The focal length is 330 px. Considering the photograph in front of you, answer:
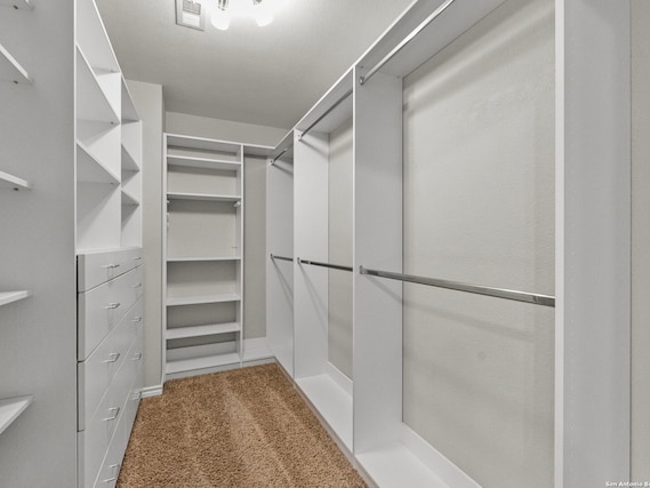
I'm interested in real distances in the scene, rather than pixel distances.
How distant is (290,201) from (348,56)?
61.0 inches

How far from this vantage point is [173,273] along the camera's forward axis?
10.9ft

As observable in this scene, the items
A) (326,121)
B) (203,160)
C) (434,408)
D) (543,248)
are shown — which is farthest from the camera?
(203,160)

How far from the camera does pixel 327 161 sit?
2.78m

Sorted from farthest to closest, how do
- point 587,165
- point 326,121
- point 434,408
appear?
point 326,121 > point 434,408 > point 587,165

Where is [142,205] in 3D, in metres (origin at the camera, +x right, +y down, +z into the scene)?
(-1.42, -0.30, 2.66)

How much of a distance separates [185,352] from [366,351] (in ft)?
7.54

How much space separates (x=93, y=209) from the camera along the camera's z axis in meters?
1.97

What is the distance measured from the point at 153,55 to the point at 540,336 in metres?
2.75

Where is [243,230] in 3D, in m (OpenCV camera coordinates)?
(-0.81, -0.14, 3.38)

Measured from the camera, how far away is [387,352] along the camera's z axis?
178 cm

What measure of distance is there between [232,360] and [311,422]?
4.15 feet

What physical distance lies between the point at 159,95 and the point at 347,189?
1.72 m

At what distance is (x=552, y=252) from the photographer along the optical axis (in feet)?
3.53

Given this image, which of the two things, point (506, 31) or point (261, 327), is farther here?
point (261, 327)

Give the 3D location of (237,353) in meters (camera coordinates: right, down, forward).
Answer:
(-0.89, 1.11, 3.42)

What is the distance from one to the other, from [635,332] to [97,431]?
1848mm

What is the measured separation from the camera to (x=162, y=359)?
2.80 metres

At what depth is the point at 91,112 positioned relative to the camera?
1816mm

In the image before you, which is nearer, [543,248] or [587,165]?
[587,165]

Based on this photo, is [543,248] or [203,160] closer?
[543,248]

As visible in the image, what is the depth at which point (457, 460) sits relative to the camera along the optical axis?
147 centimetres

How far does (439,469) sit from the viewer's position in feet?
5.11
